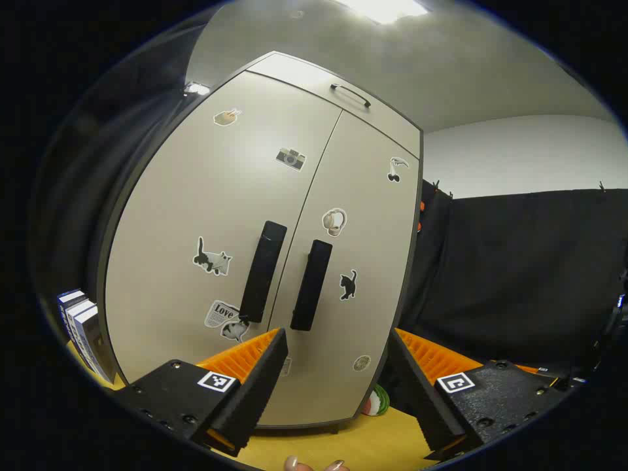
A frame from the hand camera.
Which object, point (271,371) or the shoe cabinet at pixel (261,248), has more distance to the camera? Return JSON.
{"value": "shoe cabinet at pixel (261,248)"}
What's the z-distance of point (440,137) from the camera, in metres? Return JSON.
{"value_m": 1.881}
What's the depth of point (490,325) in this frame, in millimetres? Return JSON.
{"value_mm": 743}
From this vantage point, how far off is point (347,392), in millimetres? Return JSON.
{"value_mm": 307}
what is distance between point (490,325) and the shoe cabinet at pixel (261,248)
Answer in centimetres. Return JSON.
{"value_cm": 126.3}
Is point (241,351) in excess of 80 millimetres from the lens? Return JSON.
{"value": true}
